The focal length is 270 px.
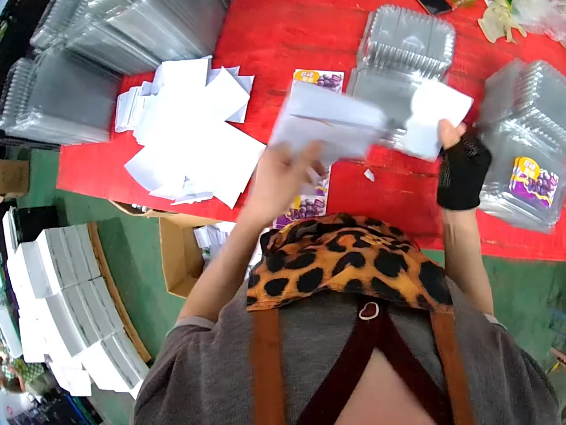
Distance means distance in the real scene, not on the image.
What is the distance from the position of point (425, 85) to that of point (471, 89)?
0.399m

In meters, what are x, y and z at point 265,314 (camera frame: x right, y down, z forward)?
(-0.017, 0.085, 0.218)

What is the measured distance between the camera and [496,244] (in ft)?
1.629

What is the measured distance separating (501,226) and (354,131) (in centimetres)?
48.2

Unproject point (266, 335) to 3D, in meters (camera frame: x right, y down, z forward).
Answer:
(-0.017, 0.096, 0.200)

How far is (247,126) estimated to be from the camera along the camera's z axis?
23.54 inches

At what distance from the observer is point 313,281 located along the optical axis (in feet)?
0.793

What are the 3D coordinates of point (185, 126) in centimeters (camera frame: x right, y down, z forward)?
(-24.7, -20.4, 61.3)

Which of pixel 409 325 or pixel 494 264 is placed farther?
pixel 494 264

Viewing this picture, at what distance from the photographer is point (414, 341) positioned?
7.08 inches

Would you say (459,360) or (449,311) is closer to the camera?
(459,360)

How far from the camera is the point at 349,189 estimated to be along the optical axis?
21.96 inches

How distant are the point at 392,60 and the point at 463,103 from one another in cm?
28.2

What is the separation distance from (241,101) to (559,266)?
238.0 centimetres

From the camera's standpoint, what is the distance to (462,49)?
0.476m

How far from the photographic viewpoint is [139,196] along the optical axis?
0.671m

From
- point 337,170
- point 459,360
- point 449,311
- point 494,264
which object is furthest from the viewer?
point 494,264

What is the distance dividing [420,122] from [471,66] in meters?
0.426

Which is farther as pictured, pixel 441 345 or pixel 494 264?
pixel 494 264

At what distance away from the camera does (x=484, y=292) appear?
1.027 ft

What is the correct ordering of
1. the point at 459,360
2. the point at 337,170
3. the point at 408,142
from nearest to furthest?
the point at 459,360 < the point at 408,142 < the point at 337,170

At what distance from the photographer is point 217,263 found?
36.9cm

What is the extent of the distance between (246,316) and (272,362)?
5.2cm
